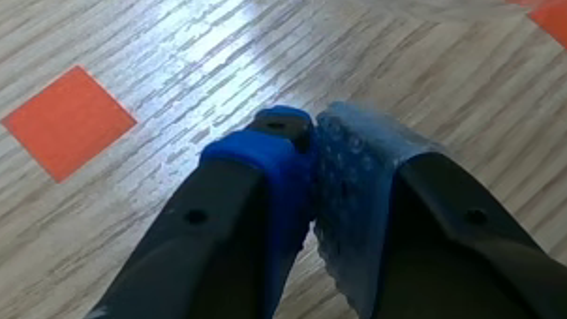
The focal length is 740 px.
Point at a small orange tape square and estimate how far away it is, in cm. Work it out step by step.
Pixel: (72, 121)
Opposite edges: (30, 153), (106, 92)
Size in the image = sqrt((106 - 30)^2 + (153 - 92)^2) = 97 px
True size ≈ 2.0 cm
Distance from the camera = focal length * true size / size in the image = 740 * 2.0 / 97 = 15.3 cm
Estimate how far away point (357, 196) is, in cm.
10.9
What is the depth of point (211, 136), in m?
0.149
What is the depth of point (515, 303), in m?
0.074
